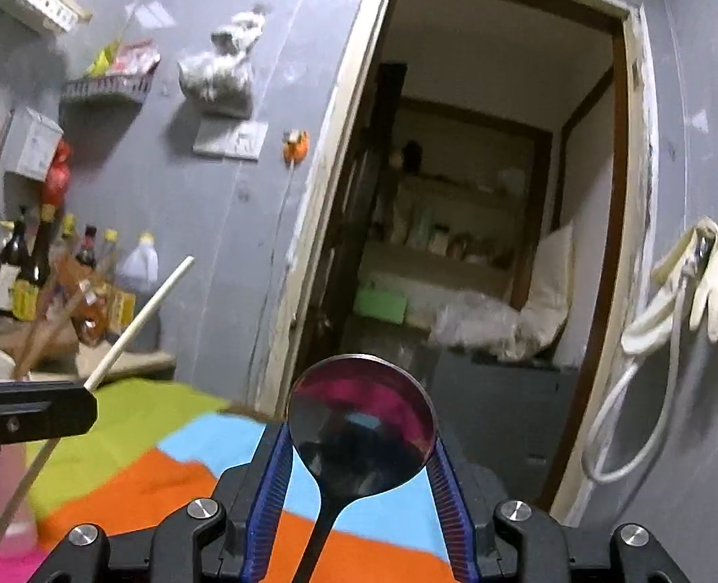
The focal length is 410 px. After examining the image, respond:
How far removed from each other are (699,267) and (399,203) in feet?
5.460

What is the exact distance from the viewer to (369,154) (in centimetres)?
165.7

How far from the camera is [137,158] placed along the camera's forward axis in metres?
0.888

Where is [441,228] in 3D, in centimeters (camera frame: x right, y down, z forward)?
(43.4, -33.6, 211.7)

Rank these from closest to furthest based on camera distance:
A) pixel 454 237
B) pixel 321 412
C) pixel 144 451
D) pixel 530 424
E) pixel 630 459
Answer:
pixel 321 412, pixel 144 451, pixel 630 459, pixel 530 424, pixel 454 237

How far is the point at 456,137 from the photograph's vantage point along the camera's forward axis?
2.126m

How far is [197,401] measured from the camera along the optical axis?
562 mm

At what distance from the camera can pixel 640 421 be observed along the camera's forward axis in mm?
703

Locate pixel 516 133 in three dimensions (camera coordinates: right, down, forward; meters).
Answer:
(0.862, -0.883, 2.027)

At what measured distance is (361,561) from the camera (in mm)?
292

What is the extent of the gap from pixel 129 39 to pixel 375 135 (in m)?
1.059

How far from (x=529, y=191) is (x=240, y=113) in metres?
1.624

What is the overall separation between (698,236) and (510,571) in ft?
2.717

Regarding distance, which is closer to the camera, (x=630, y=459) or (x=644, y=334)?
(x=644, y=334)

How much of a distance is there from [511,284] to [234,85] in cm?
167.3

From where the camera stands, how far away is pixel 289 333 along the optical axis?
846 millimetres

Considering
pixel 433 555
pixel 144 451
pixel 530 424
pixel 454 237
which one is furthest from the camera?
pixel 454 237

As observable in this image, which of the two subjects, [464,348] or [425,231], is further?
[425,231]

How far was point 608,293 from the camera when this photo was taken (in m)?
0.835

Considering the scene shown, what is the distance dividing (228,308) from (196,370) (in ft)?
0.524

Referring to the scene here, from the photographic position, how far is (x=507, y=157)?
6.813 feet

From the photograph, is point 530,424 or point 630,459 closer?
point 630,459

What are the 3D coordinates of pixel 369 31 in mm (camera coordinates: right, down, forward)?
(28, -635, 852)
